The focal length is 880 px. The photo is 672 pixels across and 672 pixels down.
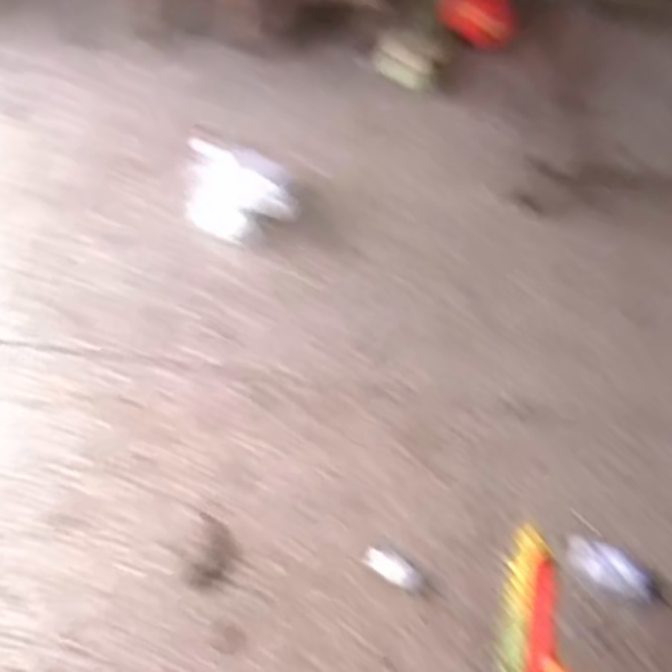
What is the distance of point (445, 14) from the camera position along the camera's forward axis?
231.2cm

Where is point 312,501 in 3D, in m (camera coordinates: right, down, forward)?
(-0.040, 0.281, 1.507)

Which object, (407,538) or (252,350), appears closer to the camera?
(407,538)

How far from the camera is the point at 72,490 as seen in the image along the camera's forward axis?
1492mm

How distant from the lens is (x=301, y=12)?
91.12 inches

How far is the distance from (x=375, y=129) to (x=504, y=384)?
78.7 cm

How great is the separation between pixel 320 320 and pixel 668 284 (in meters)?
0.768

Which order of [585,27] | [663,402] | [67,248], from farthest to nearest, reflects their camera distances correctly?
[585,27] → [67,248] → [663,402]

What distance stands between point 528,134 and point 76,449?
1.270 m

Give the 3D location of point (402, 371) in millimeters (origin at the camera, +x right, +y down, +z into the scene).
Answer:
(127, 68, 1699)

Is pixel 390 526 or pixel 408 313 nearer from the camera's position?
pixel 390 526

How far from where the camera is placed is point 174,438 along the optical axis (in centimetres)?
156.7

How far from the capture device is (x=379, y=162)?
2.078m

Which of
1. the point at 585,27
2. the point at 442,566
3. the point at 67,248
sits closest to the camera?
the point at 442,566

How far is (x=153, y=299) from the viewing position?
5.863 feet

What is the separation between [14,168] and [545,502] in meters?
1.339

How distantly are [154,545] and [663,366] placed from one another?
1.022m

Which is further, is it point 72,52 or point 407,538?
point 72,52

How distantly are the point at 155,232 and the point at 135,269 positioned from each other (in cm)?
10.4

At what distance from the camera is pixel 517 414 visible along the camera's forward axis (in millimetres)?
1640

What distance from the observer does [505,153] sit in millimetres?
2096

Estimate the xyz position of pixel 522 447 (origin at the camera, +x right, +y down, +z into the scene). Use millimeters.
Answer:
(339, 203, 1602)

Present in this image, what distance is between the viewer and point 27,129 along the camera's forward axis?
6.728 ft
